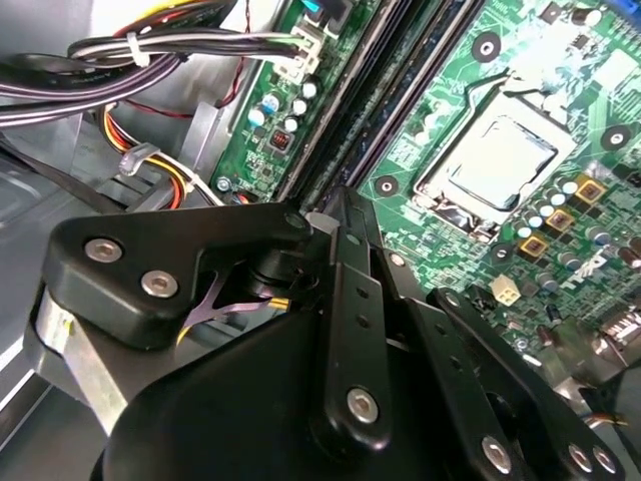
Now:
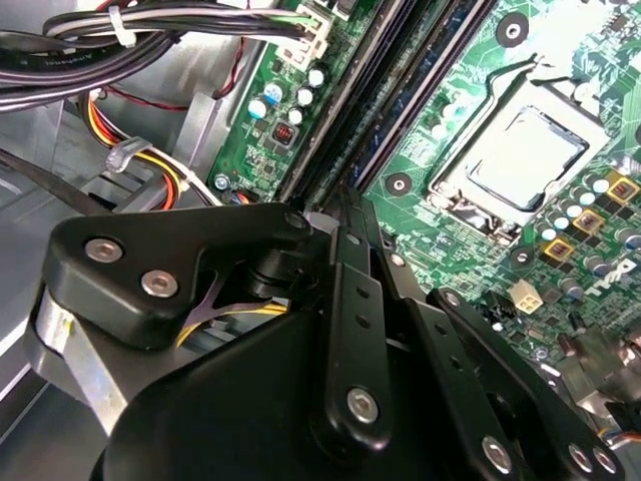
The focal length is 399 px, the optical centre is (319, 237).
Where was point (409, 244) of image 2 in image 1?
[396, 241]
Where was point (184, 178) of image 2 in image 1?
[189, 181]
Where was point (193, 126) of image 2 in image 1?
[197, 133]
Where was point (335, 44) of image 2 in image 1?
[326, 59]
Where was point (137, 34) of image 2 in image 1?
[151, 56]
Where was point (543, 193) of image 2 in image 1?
[518, 194]
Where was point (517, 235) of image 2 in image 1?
[495, 233]
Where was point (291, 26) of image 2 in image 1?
[287, 46]
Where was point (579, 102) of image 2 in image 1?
[548, 112]
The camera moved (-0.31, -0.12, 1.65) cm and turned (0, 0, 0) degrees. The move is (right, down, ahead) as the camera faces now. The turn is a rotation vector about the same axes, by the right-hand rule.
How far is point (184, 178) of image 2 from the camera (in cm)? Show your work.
Match in image 1: (189, 181)
Lens distortion: small
Without the rotation = (189, 181) rotated by (0, 0, 0) degrees = (189, 181)
Shift in x = 189 − 184 = 5 px, too small to triangulate
Estimated depth ≈ 18.1 cm
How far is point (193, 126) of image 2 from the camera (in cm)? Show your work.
Match in image 1: (197, 133)
Lens distortion: small
Without the rotation = (197, 133) rotated by (0, 0, 0) degrees = (197, 133)
Shift in y = 133 − 126 = 7 px, too small to triangulate
Estimated depth ≈ 18.7 cm
